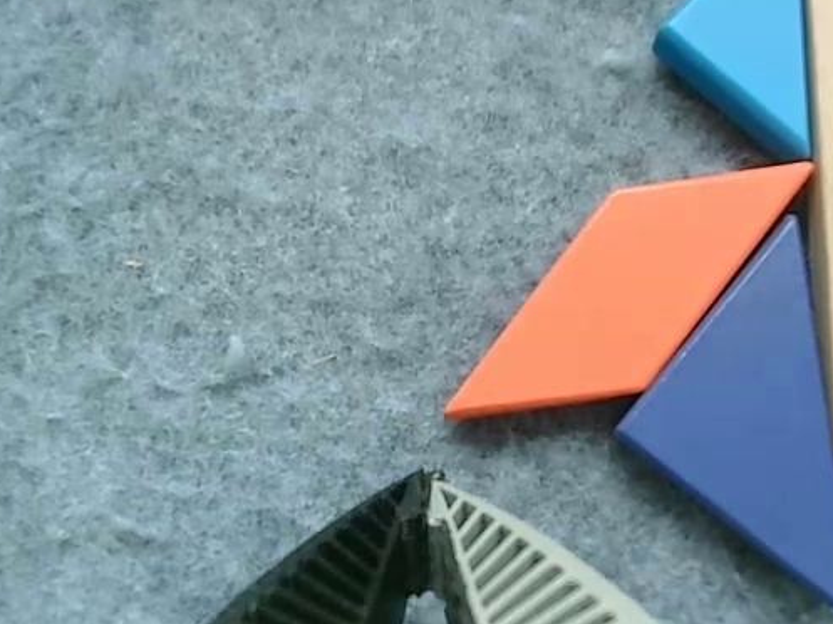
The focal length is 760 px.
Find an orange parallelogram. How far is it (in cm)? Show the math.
Location: (639, 299)
Edges: (569, 243), (686, 335)
Apparent size = sqrt((686 - 569)^2 + (335 - 243)^2) = 149 px
Physical size: about 2.5 cm
Depth = focal length * physical size / apparent size = 760 * 2.5 / 149 = 12.8 cm
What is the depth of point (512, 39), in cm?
14.3
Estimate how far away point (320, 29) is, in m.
0.147
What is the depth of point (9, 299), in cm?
15.0
